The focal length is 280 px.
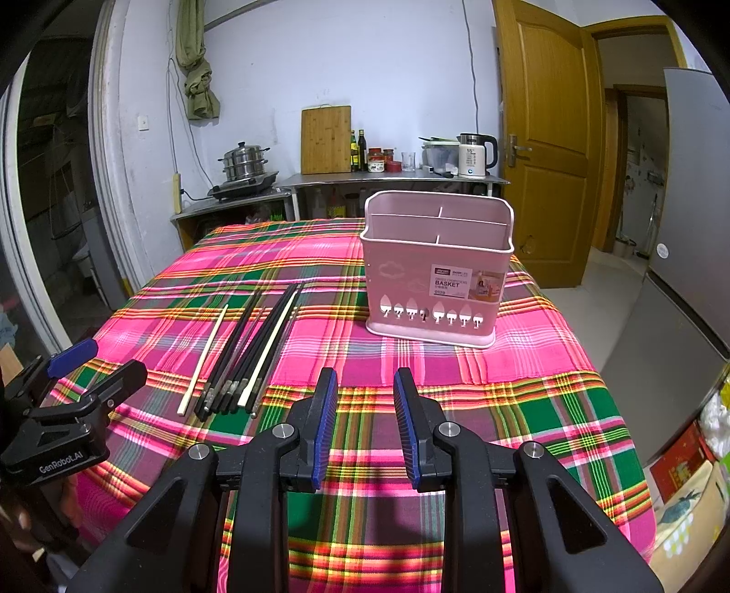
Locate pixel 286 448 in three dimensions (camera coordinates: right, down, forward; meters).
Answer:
(-0.022, 0.041, 0.071)

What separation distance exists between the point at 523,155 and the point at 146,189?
2.017 m

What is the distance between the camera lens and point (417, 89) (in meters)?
1.324

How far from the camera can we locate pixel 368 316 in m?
0.332

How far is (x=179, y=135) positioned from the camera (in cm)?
116.3

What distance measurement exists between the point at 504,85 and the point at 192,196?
194.2 centimetres

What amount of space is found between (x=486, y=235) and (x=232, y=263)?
1.506ft

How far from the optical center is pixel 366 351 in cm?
29.0

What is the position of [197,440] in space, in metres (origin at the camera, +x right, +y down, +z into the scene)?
(-0.147, 0.119, 0.198)

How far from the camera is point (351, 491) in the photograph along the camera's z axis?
0.541ft

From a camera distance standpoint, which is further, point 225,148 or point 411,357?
point 225,148

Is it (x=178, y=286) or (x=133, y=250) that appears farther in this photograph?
(x=133, y=250)

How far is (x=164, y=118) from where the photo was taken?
3.280 feet

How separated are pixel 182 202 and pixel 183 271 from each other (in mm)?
1184

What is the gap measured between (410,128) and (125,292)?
2.014m

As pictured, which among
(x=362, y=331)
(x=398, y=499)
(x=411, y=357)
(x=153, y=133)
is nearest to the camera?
(x=398, y=499)

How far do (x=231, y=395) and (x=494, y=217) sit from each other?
0.335 meters

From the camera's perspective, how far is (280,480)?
6.2 cm

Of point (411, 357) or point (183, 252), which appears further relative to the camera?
point (183, 252)

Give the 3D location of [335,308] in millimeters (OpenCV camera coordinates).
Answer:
(-35, 2, 359)

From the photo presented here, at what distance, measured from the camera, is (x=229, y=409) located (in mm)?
228

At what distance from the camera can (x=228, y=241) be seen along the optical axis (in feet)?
2.149

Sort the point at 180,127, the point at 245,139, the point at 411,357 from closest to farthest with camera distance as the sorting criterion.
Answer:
1. the point at 411,357
2. the point at 180,127
3. the point at 245,139
